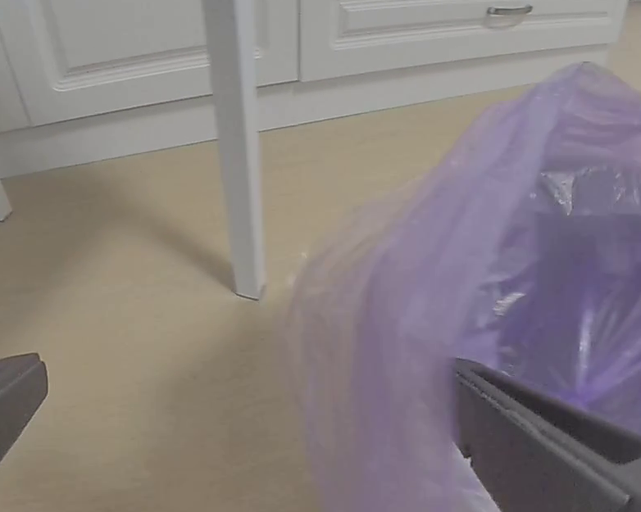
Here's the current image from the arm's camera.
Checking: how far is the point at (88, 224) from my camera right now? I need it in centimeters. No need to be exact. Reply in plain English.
I'd estimate 49 centimetres.
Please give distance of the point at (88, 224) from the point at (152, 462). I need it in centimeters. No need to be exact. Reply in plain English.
About 31 centimetres.
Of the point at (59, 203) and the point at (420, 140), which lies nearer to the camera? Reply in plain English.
The point at (59, 203) is closer to the camera.
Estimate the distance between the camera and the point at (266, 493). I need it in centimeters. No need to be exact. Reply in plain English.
The camera is 32 centimetres from the point at (266, 493).
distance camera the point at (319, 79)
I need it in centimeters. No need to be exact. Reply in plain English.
Roughly 61 centimetres.
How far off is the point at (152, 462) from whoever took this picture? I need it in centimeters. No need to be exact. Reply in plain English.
32 centimetres.
